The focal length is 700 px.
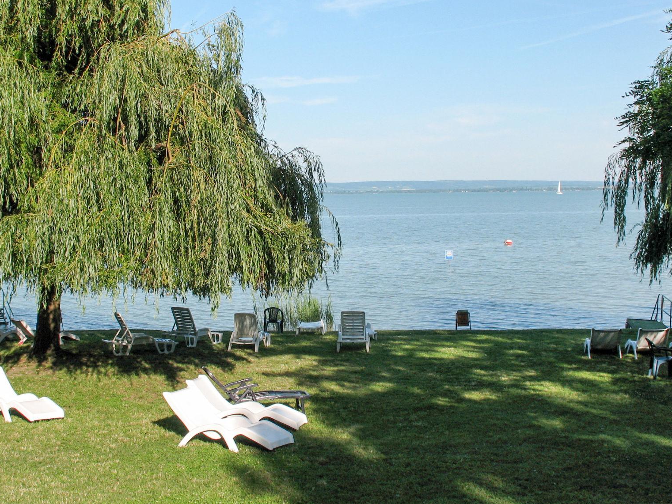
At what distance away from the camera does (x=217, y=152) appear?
1087cm

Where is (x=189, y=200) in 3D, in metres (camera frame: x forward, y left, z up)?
(10.74, 2.27, 0.79)

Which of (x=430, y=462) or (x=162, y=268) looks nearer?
(x=430, y=462)

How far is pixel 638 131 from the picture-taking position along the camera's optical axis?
1230 centimetres

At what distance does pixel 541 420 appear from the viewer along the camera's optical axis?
1076 cm

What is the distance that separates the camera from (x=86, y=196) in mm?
10258

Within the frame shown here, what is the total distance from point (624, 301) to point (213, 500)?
1316 inches

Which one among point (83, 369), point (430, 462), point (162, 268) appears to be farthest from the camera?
point (83, 369)

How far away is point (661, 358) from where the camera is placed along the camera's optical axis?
46.5 feet

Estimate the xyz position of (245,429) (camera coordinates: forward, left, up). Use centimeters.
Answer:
(935, 121, -235)

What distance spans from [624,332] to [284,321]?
10.1 meters

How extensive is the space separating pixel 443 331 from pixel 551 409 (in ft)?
29.3

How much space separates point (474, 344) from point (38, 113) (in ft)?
37.6

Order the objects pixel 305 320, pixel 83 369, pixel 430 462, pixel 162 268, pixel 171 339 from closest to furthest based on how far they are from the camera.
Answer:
1. pixel 430 462
2. pixel 162 268
3. pixel 83 369
4. pixel 171 339
5. pixel 305 320

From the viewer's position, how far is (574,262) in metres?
56.4

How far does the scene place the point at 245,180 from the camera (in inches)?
451

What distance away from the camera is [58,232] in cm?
1015

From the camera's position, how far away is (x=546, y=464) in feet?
28.5

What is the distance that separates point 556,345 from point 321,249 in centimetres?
739

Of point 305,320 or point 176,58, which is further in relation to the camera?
point 305,320

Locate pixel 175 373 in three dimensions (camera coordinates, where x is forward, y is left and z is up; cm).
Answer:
(1417, 327, -245)

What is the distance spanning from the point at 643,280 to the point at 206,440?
40007 mm

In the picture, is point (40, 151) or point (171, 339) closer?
point (40, 151)
